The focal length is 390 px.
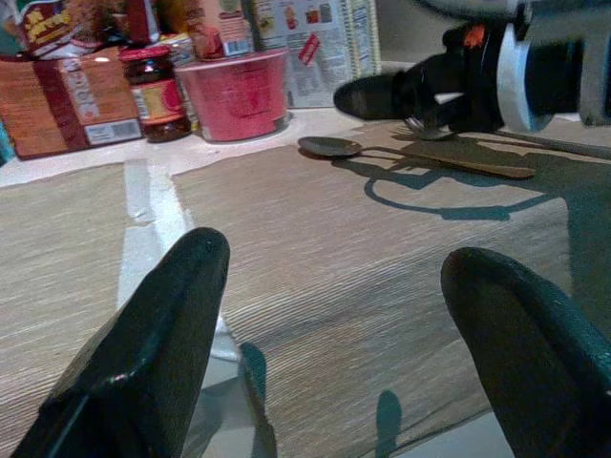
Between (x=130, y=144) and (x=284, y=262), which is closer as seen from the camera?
(x=284, y=262)

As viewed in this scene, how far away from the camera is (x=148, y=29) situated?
47.5 cm

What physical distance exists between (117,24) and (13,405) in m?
0.465

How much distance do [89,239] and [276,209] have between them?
12.4 cm

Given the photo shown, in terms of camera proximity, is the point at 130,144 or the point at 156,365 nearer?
the point at 156,365

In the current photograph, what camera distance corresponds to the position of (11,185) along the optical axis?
38.6 cm

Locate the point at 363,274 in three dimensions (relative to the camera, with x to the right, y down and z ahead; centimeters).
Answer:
(2.5, 2.1, 18.5)

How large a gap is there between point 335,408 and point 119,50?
0.478 meters

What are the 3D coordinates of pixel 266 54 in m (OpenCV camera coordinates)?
(-0.044, -0.181, 0.400)

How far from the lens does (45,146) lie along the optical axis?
0.490 meters

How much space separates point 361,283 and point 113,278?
13.0cm

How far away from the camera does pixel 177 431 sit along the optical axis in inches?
2.71

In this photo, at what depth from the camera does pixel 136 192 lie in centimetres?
32.6

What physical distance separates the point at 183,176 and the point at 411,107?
0.207 metres

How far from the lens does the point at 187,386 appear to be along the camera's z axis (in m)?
0.073

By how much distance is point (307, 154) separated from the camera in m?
0.352

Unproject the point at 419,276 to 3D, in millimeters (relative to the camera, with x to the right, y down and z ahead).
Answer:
(55, 23, 195)

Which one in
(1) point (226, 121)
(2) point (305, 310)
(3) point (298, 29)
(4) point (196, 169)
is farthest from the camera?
(3) point (298, 29)

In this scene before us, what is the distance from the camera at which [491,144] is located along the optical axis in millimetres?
308

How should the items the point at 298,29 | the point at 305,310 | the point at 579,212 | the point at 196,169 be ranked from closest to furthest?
the point at 305,310, the point at 579,212, the point at 196,169, the point at 298,29

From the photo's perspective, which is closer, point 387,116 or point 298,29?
point 387,116

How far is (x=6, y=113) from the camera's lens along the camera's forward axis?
0.466 m

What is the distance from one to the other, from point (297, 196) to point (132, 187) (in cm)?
16.2
